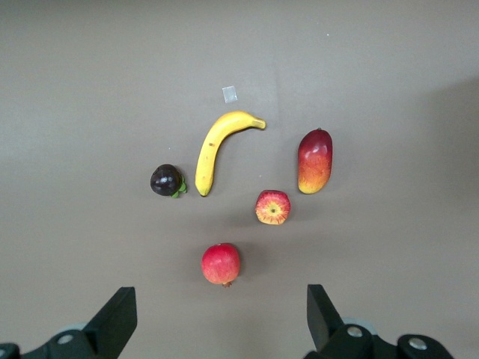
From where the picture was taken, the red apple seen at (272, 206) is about 53.0 centimeters away.
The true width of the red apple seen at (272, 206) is 6.3 centimeters.
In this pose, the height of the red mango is 5.8 centimeters.
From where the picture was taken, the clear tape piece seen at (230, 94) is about 56.7 centimeters away.
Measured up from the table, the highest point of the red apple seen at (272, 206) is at 6.2 centimeters.
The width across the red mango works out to 6.0 centimeters.
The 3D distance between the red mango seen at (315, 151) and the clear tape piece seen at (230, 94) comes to 20.0 centimeters.
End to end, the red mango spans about 11.5 centimeters.
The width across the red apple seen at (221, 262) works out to 7.4 centimeters.
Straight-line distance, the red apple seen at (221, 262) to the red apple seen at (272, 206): 14.4 centimeters.
